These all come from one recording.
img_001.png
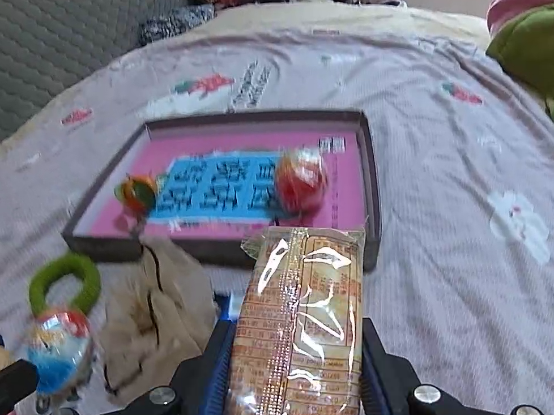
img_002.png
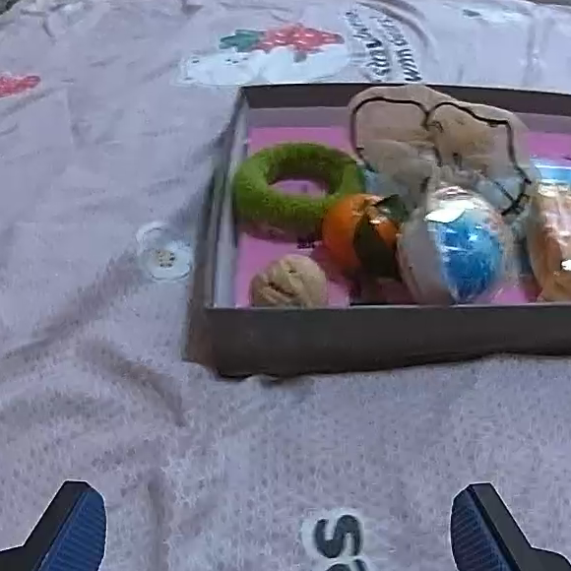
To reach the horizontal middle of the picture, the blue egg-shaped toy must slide left.
